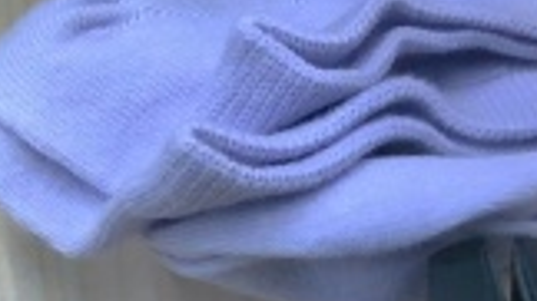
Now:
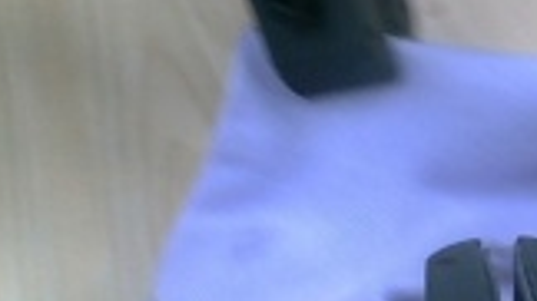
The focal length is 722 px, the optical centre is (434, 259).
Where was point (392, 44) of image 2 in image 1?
moved
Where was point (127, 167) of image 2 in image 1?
out of view
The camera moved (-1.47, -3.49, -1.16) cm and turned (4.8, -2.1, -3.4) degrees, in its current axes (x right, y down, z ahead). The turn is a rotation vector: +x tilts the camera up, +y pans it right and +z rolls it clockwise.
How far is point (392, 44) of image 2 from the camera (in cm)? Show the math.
Match in image 1: it moved, so can't triangulate
Depth by eye ~ 13.4 cm
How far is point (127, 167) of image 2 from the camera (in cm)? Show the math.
Match in image 1: out of view, so can't triangulate
Depth by eye ~ 18.1 cm
